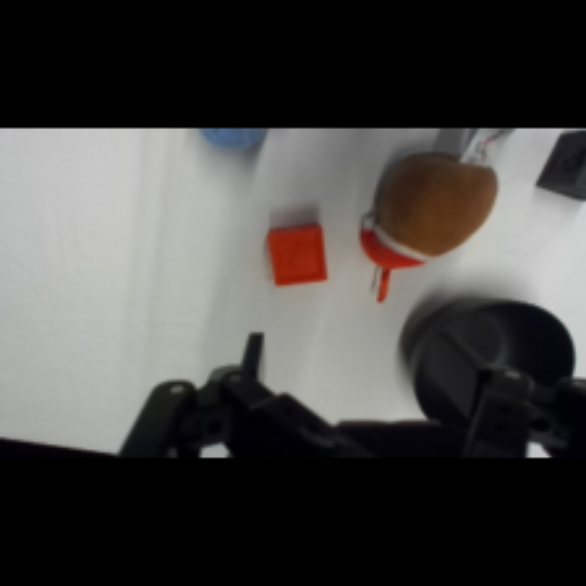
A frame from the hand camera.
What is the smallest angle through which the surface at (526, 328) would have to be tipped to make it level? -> 61°
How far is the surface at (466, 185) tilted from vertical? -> 76°
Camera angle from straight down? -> 17°
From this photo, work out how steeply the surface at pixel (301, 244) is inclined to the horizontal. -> 4°
